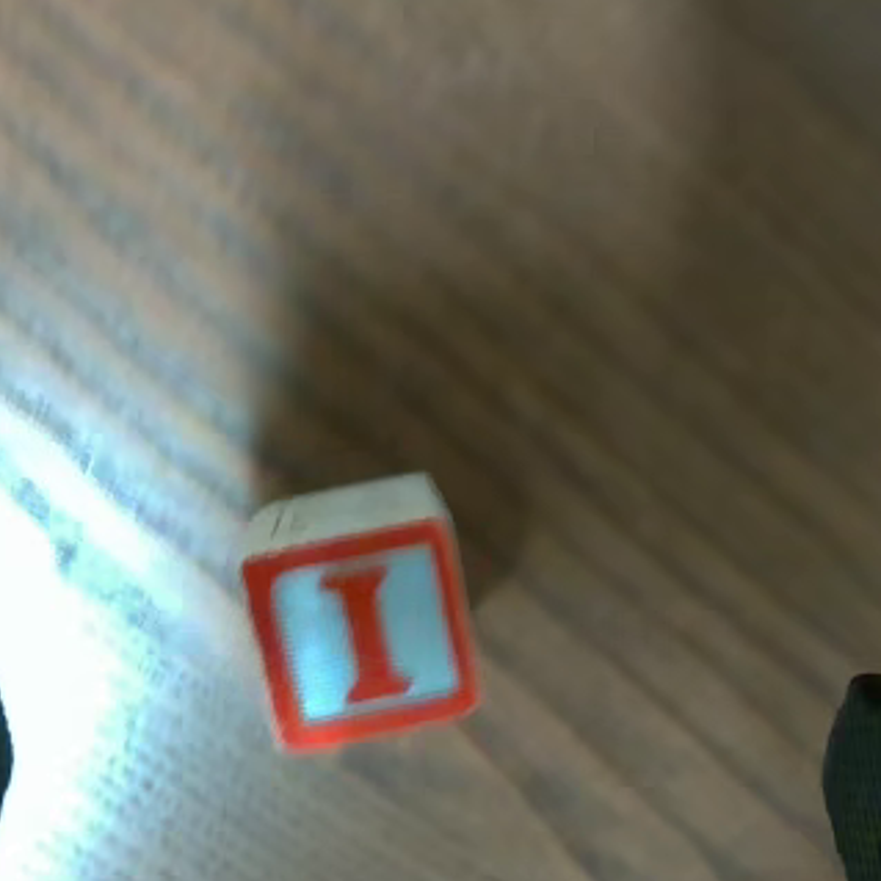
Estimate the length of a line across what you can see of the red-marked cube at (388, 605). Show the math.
Real size ≈ 2.9 cm
Edges: (258, 633), (463, 590)
Size in pixels = √((463 - 258)² + (633 - 590)²) = 209 px
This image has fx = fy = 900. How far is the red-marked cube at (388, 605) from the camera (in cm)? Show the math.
Distance from the camera = focal length · real size / size in pixels = 900 · 2.9 / 209 = 12.5 cm
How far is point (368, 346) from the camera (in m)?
0.152
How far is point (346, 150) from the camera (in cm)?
14.8
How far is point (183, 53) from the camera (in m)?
0.144
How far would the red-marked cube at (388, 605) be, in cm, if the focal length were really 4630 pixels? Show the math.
Distance from the camera = focal length · real size / size in pixels = 4630 · 2.9 / 209 = 64.2 cm
